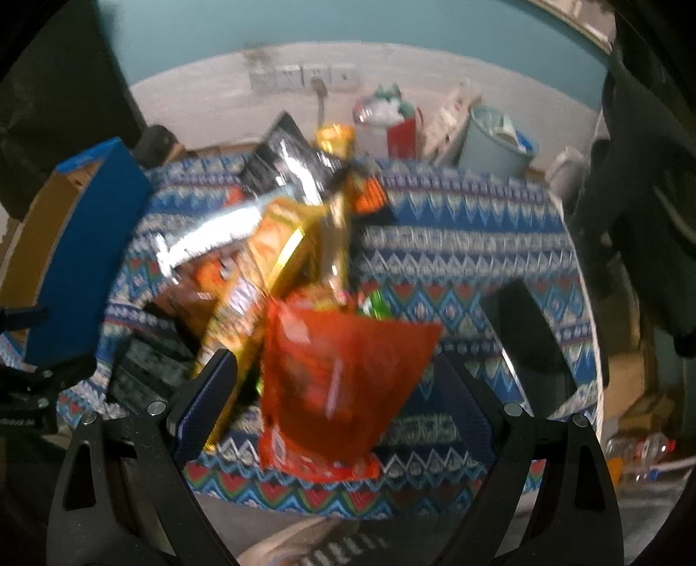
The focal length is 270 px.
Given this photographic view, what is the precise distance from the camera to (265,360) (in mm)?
148

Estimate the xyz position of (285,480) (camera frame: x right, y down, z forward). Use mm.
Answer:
(-43, 163, 173)

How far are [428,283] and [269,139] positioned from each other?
0.742 ft

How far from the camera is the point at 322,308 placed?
0.191 meters

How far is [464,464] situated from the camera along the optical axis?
0.585ft

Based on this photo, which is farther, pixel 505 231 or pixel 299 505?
pixel 505 231

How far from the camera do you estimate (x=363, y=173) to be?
1.055 ft

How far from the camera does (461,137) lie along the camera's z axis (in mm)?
671

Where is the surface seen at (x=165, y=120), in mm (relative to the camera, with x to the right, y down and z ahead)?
(-672, -631, 749)

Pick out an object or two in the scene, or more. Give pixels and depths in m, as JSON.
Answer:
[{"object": "red bag", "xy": [339, 375], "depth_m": 0.137}, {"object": "red carton", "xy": [403, 135], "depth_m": 0.617}, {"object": "pale bucket", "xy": [492, 144], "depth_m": 0.564}, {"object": "black bag", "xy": [287, 170], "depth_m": 0.227}]

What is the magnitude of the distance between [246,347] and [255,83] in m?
0.863

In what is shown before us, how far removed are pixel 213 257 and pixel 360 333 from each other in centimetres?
14.7

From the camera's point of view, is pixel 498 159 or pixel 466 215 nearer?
pixel 466 215

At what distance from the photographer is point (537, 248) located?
0.907 ft

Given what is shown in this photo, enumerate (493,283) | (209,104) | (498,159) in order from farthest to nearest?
1. (209,104)
2. (498,159)
3. (493,283)

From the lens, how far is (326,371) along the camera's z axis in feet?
0.448

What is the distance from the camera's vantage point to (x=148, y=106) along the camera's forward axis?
26.35 inches

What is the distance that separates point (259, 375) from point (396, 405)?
4.62 inches
